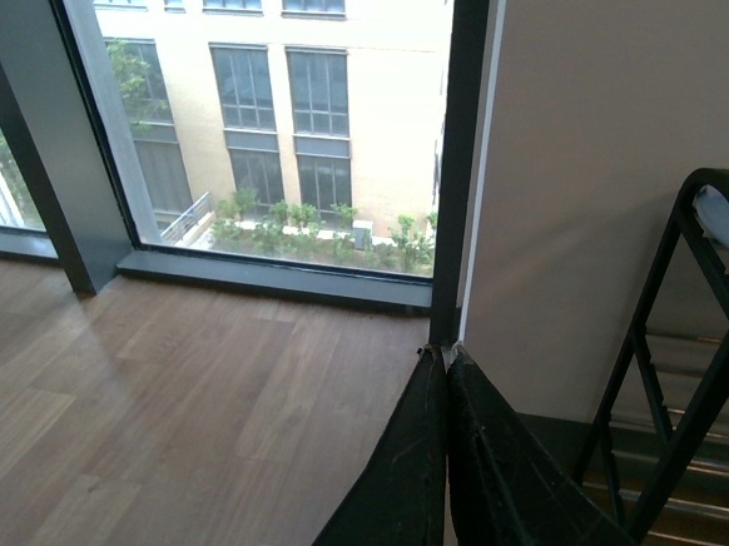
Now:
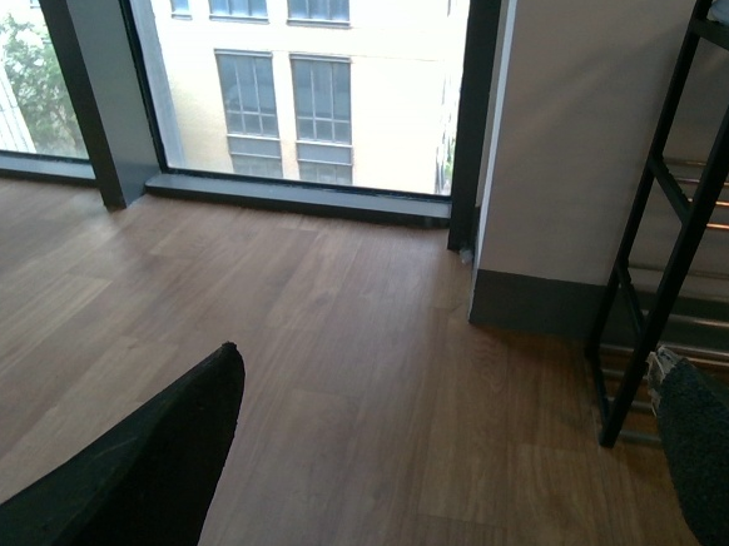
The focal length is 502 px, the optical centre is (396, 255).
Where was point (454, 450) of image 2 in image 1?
hidden
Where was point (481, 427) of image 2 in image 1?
hidden
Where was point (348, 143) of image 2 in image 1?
[346, 136]
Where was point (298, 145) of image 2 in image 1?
[296, 139]
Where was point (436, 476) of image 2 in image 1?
hidden
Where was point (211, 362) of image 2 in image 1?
on the gripper
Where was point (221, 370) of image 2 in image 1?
on the gripper
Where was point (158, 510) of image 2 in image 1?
on the gripper
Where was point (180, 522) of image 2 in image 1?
on the gripper
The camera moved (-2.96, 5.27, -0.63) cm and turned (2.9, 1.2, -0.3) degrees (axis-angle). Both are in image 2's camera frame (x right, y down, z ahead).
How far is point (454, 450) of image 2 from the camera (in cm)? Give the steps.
In image 1: hidden, so can't triangulate
Depth by eye ≈ 67.2 cm
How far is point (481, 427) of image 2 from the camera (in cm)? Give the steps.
In image 1: hidden, so can't triangulate
Depth by eye ≈ 70.1 cm
